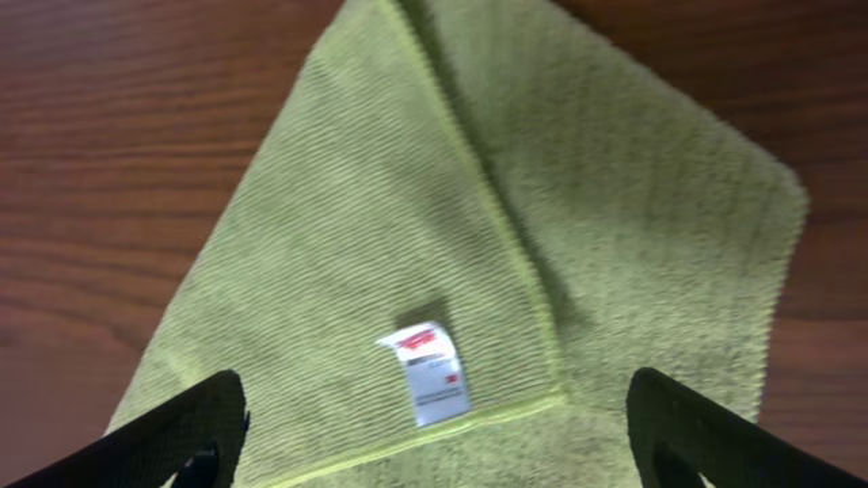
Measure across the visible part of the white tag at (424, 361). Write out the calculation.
Actual size ≈ 3.8 cm
Edge pixels: (407, 327), (451, 416)
Size in the image = √((451 − 407)² + (416 − 327)²) = 99 px
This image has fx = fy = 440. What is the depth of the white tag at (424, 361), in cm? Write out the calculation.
Distance from the camera = focal length × actual size ÷ size in the image = 440 × 3.8 ÷ 99 = 16.9 cm
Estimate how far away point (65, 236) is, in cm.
20.8
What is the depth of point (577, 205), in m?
0.15
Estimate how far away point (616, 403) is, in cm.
15.2
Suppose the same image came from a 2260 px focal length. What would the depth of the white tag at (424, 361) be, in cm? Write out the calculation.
Distance from the camera = focal length × actual size ÷ size in the image = 2260 × 3.8 ÷ 99 = 86.7 cm
